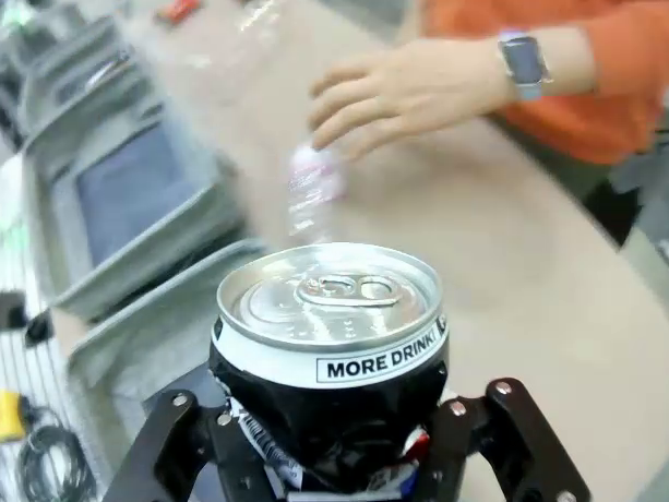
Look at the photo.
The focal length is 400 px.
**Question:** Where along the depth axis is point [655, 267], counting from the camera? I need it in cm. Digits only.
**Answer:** 118.2

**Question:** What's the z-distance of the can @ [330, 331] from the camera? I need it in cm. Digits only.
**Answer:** 10.0

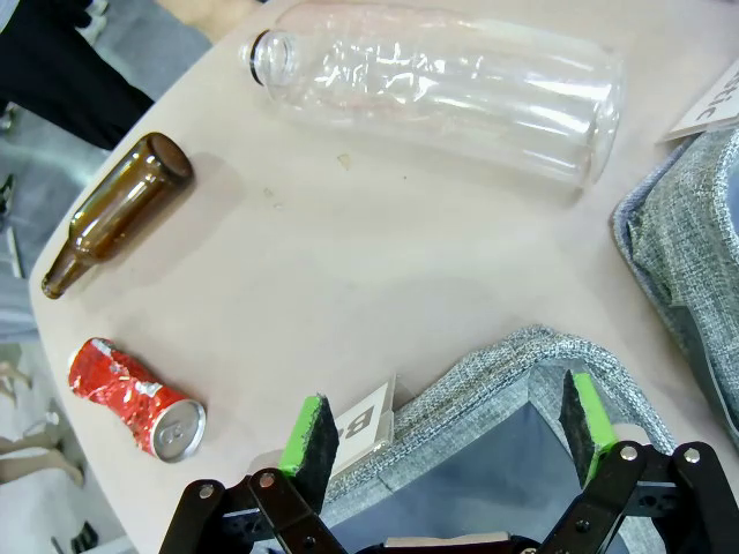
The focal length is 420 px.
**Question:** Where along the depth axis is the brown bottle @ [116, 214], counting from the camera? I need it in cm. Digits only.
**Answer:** 27.7

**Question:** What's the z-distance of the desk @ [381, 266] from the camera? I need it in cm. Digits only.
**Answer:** 25.6

